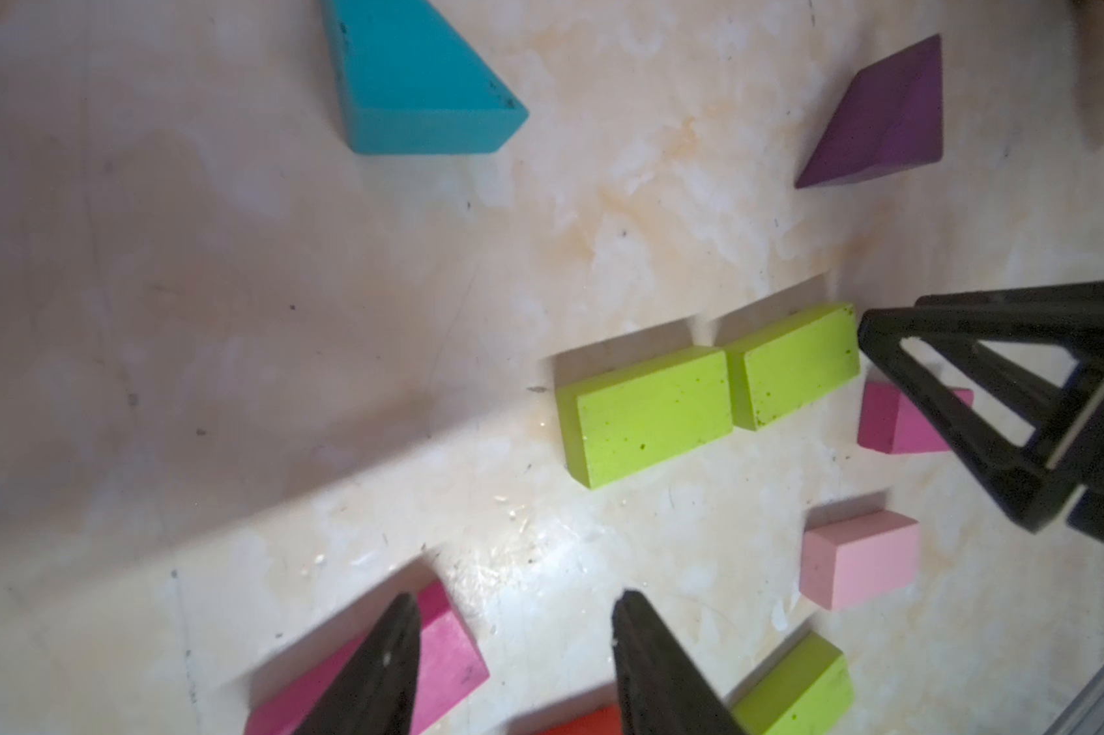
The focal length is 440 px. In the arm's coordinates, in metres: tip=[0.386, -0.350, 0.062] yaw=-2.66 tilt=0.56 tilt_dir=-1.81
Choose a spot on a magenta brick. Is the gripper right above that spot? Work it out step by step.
Magenta brick: at (444, 653)
Spot straight below the gripper: (458, 531)
Gap right in the picture ≈ -0.008 m
Gap up in the picture ≈ -0.028 m
Picture right, in the arm's axes = (cos(yaw), sin(yaw)) = (cos(-2.66), sin(-2.66)) = (-0.886, -0.463)
Picture up, in the arm's axes = (-sin(yaw), cos(yaw)) = (0.463, -0.886)
Move = gap right × picture right + gap up × picture up = -0.008 × (-0.886, -0.463) + (-0.028) × (0.463, -0.886) = (-0.006, 0.029) m
New position = tip + move = (0.386, -0.350) + (-0.006, 0.029) = (0.380, -0.321) m
Length of the move = √((-0.006)² + 0.029²) = 0.030 m
Lined up (within 0.02 m)? 0.030 ≥ 0.02, so no
